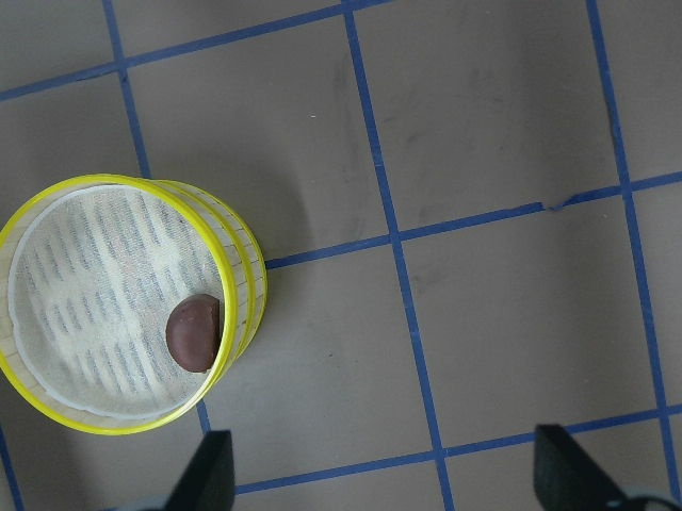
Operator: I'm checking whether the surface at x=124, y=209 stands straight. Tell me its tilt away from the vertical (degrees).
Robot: 88 deg
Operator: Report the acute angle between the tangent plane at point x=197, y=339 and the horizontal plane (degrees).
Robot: 25 deg
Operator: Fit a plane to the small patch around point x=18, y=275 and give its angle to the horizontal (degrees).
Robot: 60 deg
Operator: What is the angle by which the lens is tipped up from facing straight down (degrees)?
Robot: 6 deg
